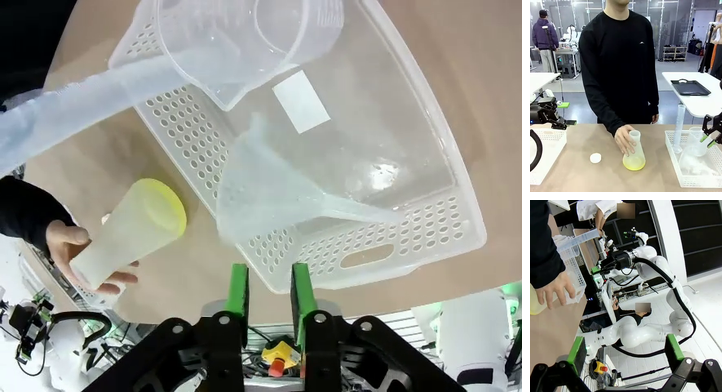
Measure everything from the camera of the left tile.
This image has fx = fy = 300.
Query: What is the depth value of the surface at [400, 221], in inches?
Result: 9.9
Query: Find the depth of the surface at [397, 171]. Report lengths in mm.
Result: 252
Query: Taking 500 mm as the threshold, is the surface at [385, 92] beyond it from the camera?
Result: no
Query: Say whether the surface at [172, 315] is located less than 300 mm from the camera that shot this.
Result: no
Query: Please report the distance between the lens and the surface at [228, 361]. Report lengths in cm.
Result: 7.7
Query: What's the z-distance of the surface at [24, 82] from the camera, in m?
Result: 0.387
